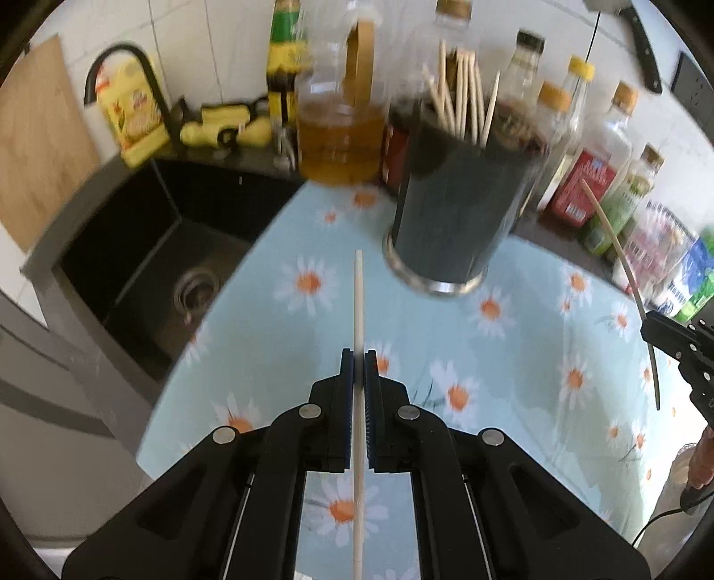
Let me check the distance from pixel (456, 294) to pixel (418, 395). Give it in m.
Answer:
0.109 meters.
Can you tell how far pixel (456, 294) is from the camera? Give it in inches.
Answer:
10.3 inches.
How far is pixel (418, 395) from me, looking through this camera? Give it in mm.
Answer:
215 millimeters.
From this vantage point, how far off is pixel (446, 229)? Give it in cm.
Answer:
19.8 centimeters.
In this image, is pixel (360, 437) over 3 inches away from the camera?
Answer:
Yes.
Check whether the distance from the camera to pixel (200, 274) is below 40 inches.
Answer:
Yes.
